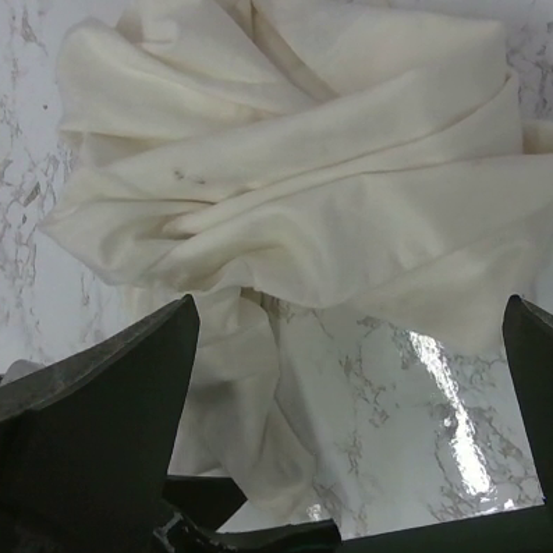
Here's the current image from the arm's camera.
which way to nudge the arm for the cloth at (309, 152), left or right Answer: left
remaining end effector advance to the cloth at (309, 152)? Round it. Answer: about 4 inches
